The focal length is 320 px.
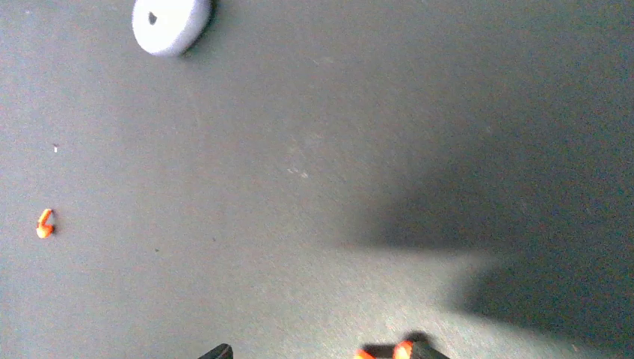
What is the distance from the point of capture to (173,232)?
0.234 metres

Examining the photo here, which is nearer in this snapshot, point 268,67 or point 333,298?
point 333,298

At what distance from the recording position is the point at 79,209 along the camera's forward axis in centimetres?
33.2

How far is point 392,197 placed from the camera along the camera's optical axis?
5.49 inches

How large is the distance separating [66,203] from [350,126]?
0.354 m

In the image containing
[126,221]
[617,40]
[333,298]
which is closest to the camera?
[617,40]

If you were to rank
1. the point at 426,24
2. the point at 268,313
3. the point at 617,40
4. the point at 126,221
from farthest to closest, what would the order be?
the point at 126,221
the point at 268,313
the point at 426,24
the point at 617,40

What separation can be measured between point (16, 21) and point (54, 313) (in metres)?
0.421

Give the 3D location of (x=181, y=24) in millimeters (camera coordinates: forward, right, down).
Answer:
(197, -81, -96)

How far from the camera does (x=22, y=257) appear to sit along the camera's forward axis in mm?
442

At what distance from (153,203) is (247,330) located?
0.412 feet

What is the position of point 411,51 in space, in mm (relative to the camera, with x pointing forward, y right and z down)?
(135, 41, -54)

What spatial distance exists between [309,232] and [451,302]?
71 millimetres

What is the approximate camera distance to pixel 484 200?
11.9 centimetres

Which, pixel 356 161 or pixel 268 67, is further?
pixel 268 67

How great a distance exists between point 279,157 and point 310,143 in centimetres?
2.2

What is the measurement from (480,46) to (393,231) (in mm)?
80

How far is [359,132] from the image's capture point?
0.488 ft

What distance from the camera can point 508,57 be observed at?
0.115 metres

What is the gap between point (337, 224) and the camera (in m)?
0.155

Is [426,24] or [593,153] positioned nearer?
[593,153]

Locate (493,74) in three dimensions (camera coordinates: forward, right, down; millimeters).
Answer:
(118, 66, -39)

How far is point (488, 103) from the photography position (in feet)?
0.389
